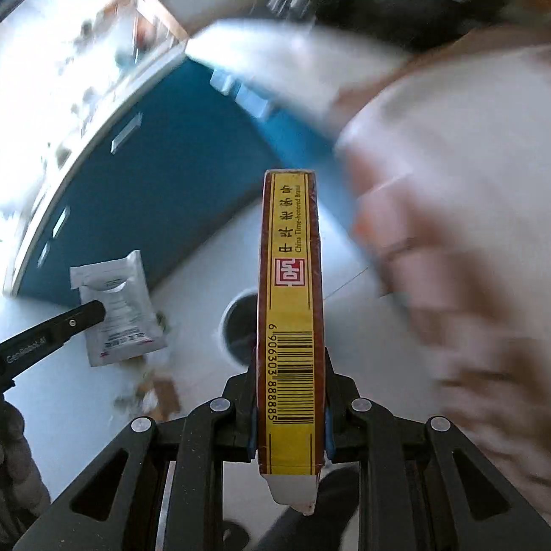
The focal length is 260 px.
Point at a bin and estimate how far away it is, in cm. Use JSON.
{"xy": [241, 331], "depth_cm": 80.3}
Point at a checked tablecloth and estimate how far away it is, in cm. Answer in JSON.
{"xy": [482, 254], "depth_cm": 11.6}
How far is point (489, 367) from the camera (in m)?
0.154
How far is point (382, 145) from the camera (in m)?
0.139
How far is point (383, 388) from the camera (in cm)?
74.2
